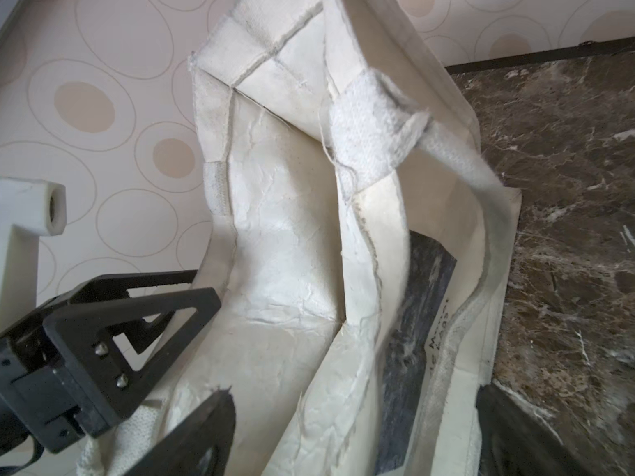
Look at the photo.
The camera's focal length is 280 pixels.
Input: Does the direction the gripper faces take it within 4 cm of the bag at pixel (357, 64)? Yes or no?
Output: No.
Input: How far should I advance the hand so its fingertips are level with the bag? (in centimeters) Leave out the unit.
Output: 5.0
